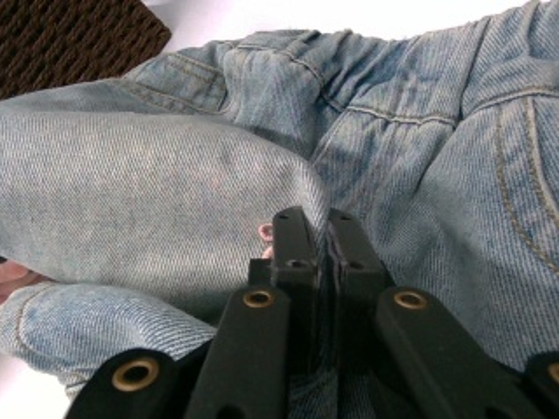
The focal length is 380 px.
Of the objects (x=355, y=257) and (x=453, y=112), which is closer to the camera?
(x=355, y=257)

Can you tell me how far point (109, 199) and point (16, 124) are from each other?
52 mm

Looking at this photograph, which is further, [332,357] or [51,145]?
[51,145]

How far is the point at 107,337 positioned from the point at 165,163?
0.198 feet

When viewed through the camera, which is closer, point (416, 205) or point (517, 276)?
point (517, 276)

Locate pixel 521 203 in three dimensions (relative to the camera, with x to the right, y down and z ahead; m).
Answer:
(0.051, -0.001, 0.080)

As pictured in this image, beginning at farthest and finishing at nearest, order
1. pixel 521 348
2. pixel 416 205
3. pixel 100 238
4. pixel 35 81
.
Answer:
pixel 35 81 → pixel 100 238 → pixel 416 205 → pixel 521 348

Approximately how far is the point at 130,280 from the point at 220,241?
0.126 ft

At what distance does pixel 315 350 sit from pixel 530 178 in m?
0.059

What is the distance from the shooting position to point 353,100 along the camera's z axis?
178mm

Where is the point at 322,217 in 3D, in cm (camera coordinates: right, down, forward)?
(1.3, 0.2, 12.0)

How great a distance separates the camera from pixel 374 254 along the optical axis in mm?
82

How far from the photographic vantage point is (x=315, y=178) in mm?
132

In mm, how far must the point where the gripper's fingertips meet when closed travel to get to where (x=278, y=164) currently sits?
33

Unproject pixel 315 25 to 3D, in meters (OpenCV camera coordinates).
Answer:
(0.023, -0.117, 0.241)

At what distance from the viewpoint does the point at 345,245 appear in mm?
87

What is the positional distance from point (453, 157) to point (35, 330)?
0.132 meters

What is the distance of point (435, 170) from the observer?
0.352ft

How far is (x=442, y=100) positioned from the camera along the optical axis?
5.50 inches

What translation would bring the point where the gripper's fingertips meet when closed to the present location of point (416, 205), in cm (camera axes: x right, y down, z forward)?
(3.4, -0.8, 0.2)

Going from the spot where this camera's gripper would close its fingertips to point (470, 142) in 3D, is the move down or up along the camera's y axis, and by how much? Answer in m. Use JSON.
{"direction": "up", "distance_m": 0.027}

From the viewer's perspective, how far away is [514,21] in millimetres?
130

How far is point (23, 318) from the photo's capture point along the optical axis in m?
0.117

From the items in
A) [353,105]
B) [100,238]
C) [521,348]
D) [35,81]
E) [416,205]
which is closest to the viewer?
[521,348]

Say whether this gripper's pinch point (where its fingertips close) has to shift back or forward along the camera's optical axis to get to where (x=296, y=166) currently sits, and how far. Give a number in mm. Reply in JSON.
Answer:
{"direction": "forward", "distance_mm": 22}

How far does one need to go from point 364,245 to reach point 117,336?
2.60 inches

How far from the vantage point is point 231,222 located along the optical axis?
13.2 cm
